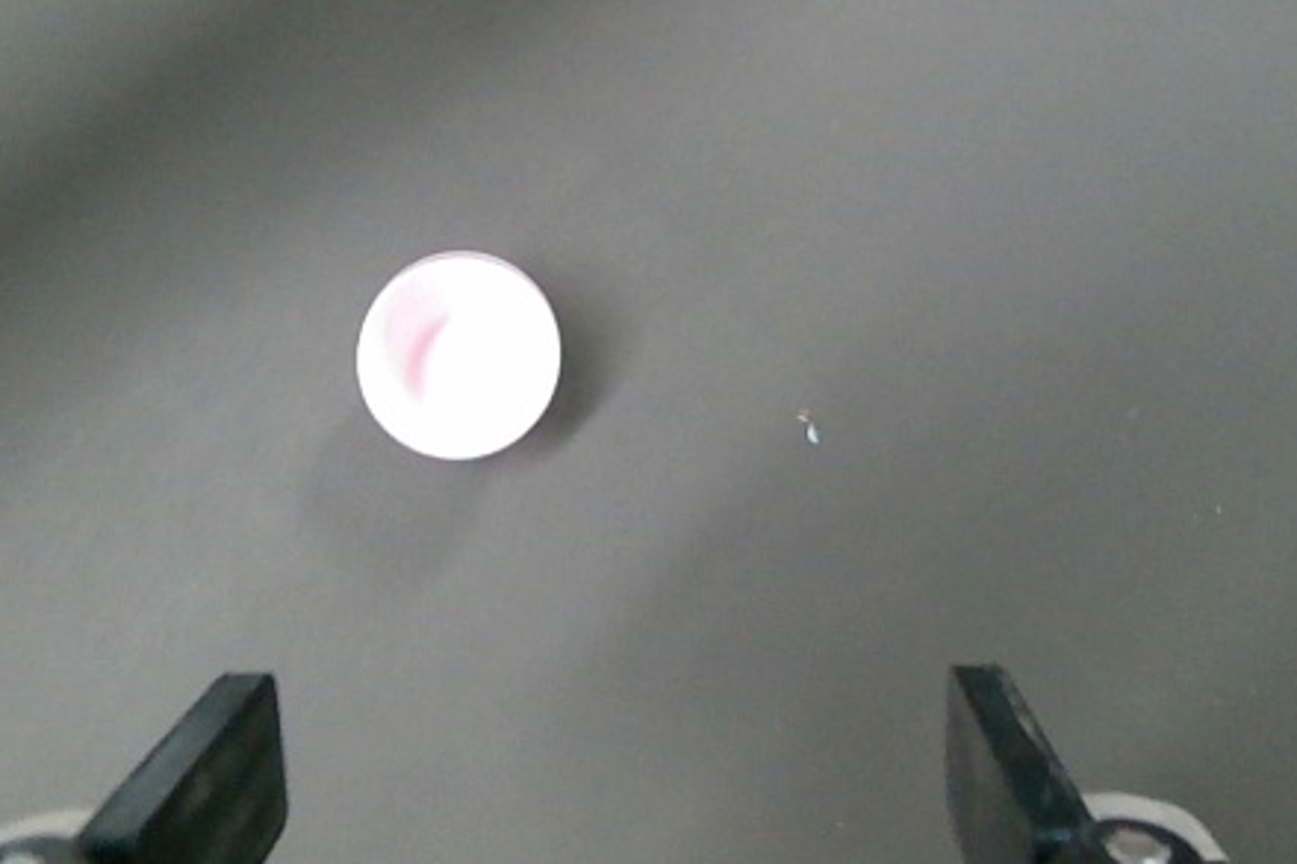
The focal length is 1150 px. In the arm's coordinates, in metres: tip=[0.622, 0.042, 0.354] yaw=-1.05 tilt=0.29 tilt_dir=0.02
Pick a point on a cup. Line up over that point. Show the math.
Cup: pixel (458, 358)
Going straight down, the gripper lands at: (558, 587)
Error right in the picture ≈ -0.043 m
Error up in the picture ≈ 0.096 m
Picture right, in the arm's axes = (cos(yaw), sin(yaw)) = (cos(-1.05), sin(-1.05)) = (0.498, -0.867)
Picture up, in the arm's axes = (-sin(yaw), cos(yaw)) = (0.867, 0.498)
Move = error right * picture right + error up * picture up = -0.043 * (0.498, -0.867) + 0.096 * (0.867, 0.498) = (0.062, 0.085) m
New position = tip + move = (0.622, 0.042) + (0.062, 0.085) = (0.684, 0.127) m
Length of the move = sqrt(0.062^2 + 0.085^2) = 0.105 m
Lined up to begin with (within 0.02 m)? 0.105 >= 0.02, so no
